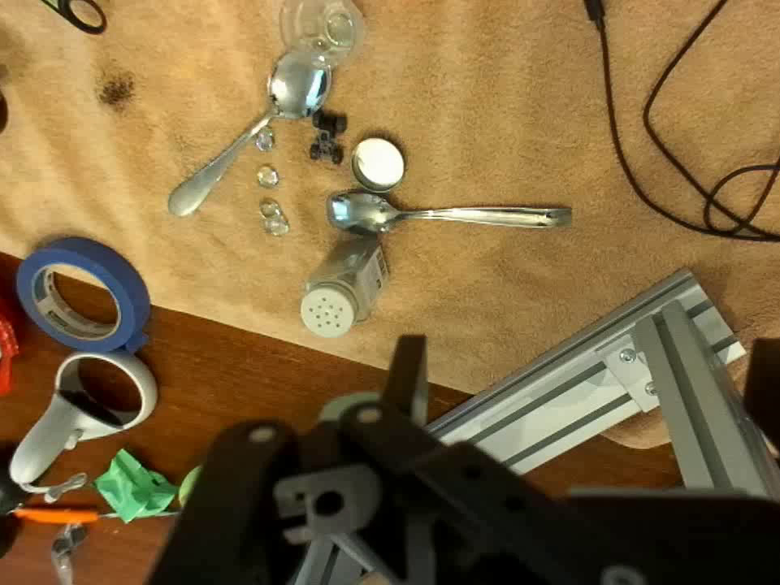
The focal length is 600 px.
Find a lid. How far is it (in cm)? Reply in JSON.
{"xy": [327, 309], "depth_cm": 43.2}
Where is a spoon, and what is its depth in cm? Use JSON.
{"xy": [360, 212], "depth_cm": 50.1}
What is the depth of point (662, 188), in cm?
47.8
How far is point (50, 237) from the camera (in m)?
0.537
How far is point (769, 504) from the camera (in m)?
0.095
